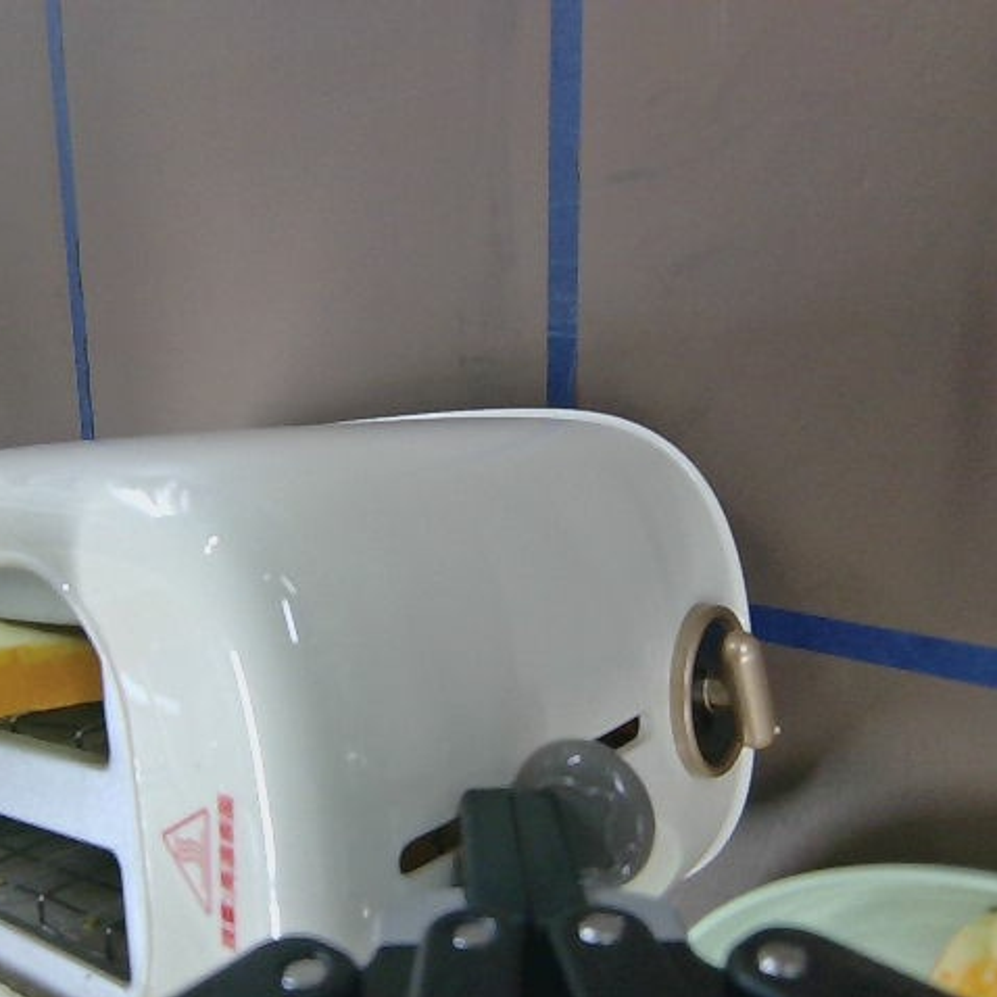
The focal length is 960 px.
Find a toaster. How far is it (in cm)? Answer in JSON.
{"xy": [393, 605], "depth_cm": 15.3}
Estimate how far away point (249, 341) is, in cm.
36.3
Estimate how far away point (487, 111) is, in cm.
28.6
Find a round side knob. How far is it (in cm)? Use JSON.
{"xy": [728, 695], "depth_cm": 21.6}
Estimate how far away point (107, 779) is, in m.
0.17
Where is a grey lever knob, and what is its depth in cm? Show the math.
Pixel: (585, 801)
Endpoints: (549, 745), (641, 864)
Size in pixels = √((641 − 549)² + (864 − 745)²) = 150 px
Actual size ≈ 2.3 cm
Depth = focal length × actual size ÷ size in pixels = 960 × 2.3 ÷ 150 = 14.7 cm
